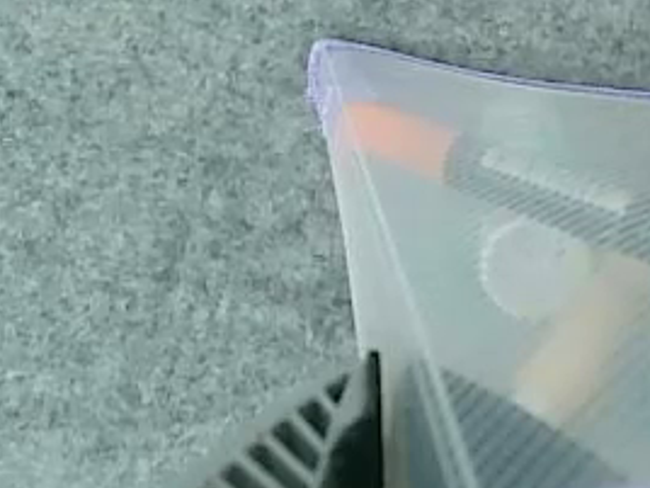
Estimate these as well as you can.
Quick sanity check: point (365, 23) more than 500 millimetres out from the camera?
Answer:
Nope
how far is point (265, 469) from point (35, 219) in real life
Answer:
171 millimetres
Estimate the real-world distance between point (139, 146) and point (365, 23).
Answer:
64 millimetres
